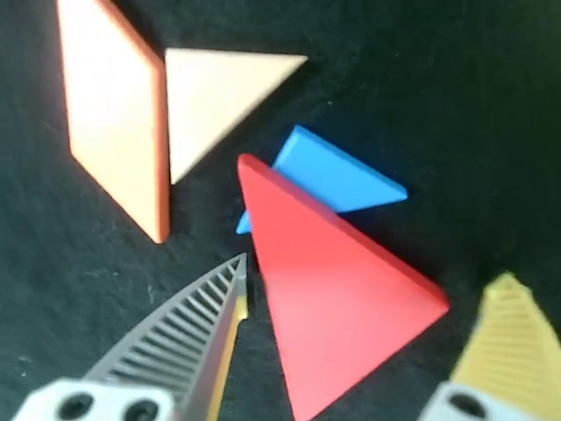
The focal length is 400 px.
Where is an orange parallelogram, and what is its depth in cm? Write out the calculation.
Position in the image: (114, 74)
Opposite edges: (69, 125), (166, 116)
Size in the image = sqrt((166 - 69)^2 + (125 - 116)^2) = 97 px
Real size ≈ 2.7 cm
Depth = focal length * real size / size in the image = 400 * 2.7 / 97 = 11.1 cm
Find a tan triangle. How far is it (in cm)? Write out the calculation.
Position in the image: (215, 87)
Opposite edges: (172, 49), (239, 121)
Size in the image = sqrt((239 - 172)^2 + (121 - 49)^2) = 98 px
Real size ≈ 2.4 cm
Depth = focal length * real size / size in the image = 400 * 2.4 / 98 = 9.8 cm
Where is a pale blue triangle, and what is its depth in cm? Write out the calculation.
Position in the image: (344, 183)
Opposite edges: (282, 147), (379, 204)
Size in the image = sqrt((379 - 282)^2 + (204 - 147)^2) = 113 px
Real size ≈ 3.0 cm
Depth = focal length * real size / size in the image = 400 * 3.0 / 113 = 10.6 cm
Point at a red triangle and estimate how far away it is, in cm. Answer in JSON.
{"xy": [347, 303], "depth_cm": 11.4}
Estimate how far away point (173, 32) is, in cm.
10.6
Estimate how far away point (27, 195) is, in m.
0.129
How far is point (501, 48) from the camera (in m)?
0.097
